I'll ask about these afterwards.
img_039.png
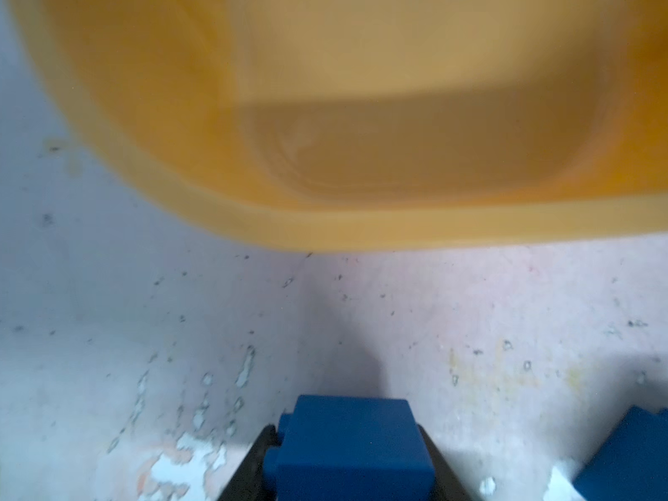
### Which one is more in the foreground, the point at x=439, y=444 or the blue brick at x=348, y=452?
The blue brick at x=348, y=452

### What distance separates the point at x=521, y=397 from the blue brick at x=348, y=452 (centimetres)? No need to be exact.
8 centimeters

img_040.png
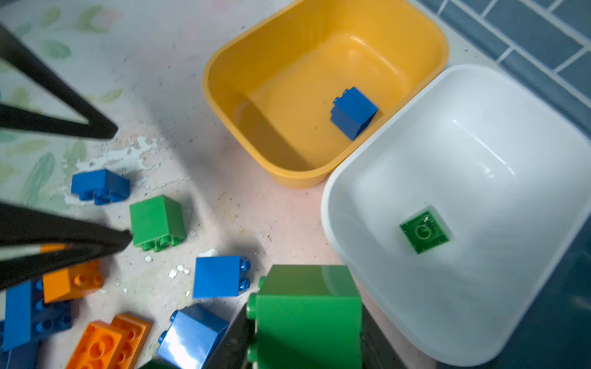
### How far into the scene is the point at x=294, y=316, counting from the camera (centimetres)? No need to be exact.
7 centimeters

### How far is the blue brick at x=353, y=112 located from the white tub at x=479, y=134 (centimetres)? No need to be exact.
16 centimeters

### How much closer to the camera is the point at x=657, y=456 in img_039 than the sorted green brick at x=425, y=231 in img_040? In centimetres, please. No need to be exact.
12 centimeters

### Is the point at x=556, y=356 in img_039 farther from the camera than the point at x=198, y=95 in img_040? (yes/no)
No

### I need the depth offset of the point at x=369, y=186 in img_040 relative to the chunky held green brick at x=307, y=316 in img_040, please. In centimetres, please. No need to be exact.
17 centimeters

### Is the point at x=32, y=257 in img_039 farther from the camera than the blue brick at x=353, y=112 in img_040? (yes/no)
No

